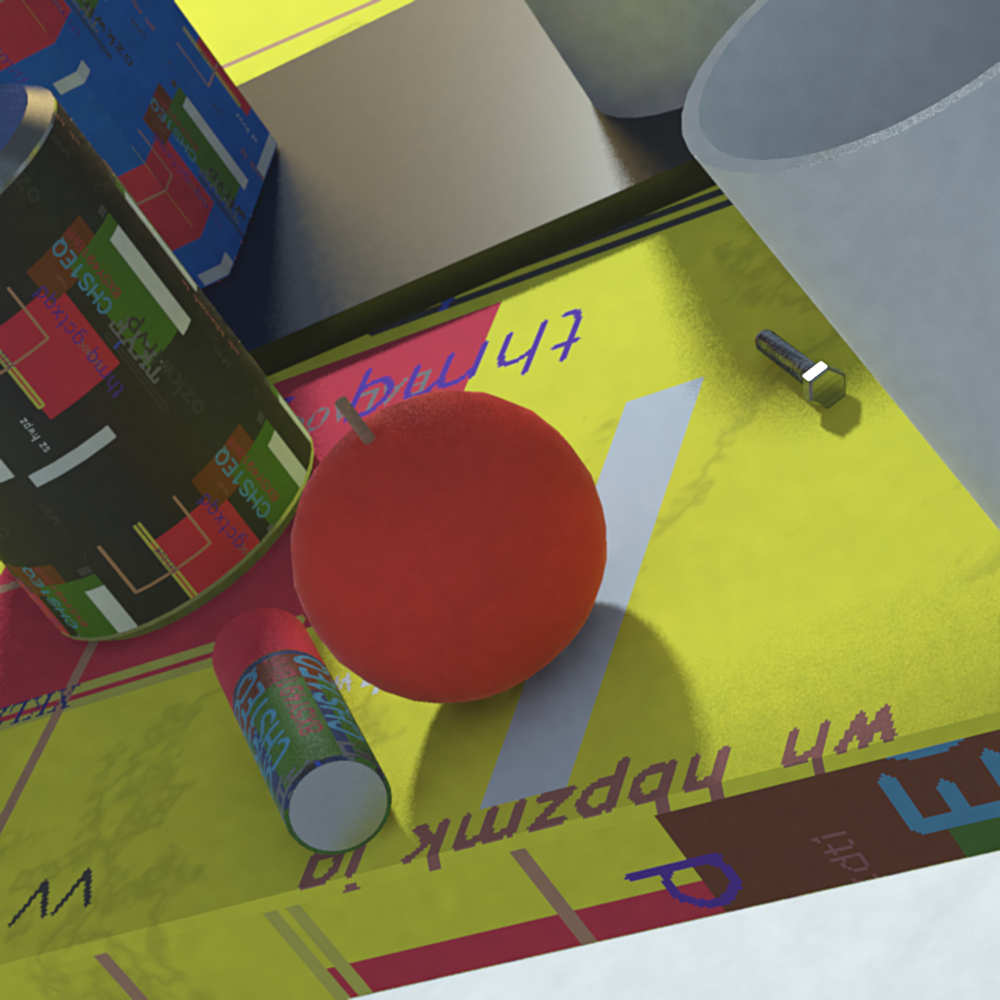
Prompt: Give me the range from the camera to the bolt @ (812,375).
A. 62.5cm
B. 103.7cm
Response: A

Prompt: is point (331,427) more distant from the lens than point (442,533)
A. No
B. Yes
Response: B

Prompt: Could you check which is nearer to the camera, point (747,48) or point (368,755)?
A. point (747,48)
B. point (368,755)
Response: A

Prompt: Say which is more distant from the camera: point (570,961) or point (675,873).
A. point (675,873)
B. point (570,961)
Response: B

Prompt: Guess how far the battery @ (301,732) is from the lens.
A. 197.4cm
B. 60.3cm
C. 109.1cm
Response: B

